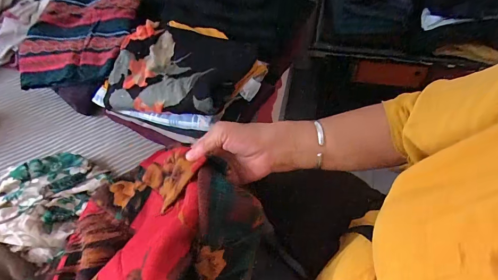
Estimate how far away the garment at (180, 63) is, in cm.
55.3
